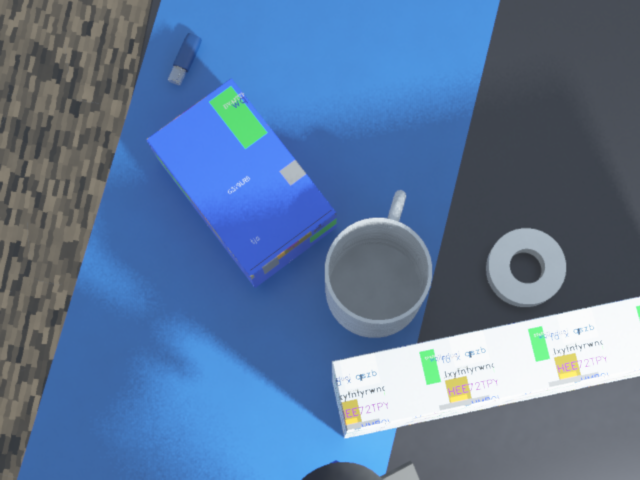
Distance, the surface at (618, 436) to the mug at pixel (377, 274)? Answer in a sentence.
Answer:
The estimated distance from the mug at pixel (377, 274) to the surface at (618, 436) is 25.8 centimeters.
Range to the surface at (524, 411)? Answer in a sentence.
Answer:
The surface at (524, 411) is at a depth of 102.8 centimeters.
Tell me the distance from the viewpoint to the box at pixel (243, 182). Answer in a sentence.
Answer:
The z-distance from the camera to the box at pixel (243, 182) is 100.6 centimeters.
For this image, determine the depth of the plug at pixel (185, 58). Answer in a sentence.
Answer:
Seen from the camera, the plug at pixel (185, 58) lies at a depth of 108.1 centimeters.
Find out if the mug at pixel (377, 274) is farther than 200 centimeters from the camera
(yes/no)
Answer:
No.
